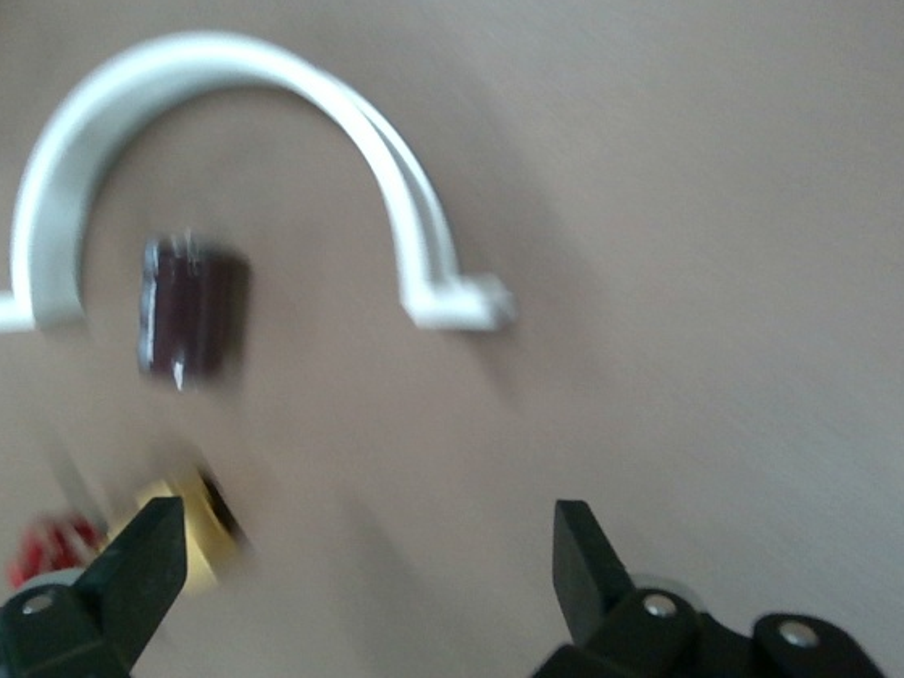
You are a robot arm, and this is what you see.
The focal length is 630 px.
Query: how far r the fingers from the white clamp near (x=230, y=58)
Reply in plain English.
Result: Straight-line range from the fingertips to the white clamp near (x=230, y=58): 5.8 inches.
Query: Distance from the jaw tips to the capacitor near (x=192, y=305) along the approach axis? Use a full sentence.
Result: The gripper's remaining advance to be level with the capacitor near (x=192, y=305) is 2.2 inches.
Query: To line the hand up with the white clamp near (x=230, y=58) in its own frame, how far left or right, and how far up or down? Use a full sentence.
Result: Aligning the claw with the white clamp near (x=230, y=58) in gripper coordinates takes 1.8 inches to the left and 5.3 inches up.
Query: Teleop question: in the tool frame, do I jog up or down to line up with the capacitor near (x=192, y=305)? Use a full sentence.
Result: For pointing at the capacitor near (x=192, y=305), the required vertical shift in gripper coordinates is up.
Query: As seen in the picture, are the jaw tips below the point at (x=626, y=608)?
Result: No.
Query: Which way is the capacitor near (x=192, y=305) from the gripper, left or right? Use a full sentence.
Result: To reach the capacitor near (x=192, y=305), the hand has to go left.
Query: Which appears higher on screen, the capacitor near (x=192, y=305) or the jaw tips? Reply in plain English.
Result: In the image, the capacitor near (x=192, y=305) appears higher than the jaw tips.
